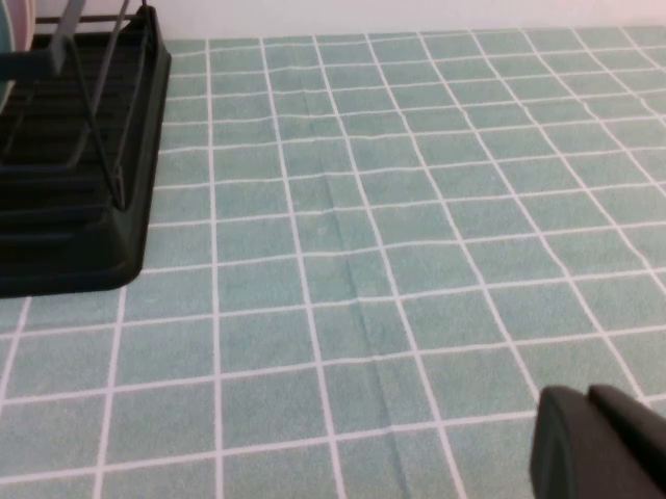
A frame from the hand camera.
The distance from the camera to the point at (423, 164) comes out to 18 in.
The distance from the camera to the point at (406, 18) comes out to 24 in.
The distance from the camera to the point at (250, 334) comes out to 13 in.
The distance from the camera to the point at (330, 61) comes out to 22 in.
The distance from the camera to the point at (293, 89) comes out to 21 in.
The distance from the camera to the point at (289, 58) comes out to 22 in.
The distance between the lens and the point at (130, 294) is 14 in.
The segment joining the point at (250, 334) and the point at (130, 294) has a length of 3 in.
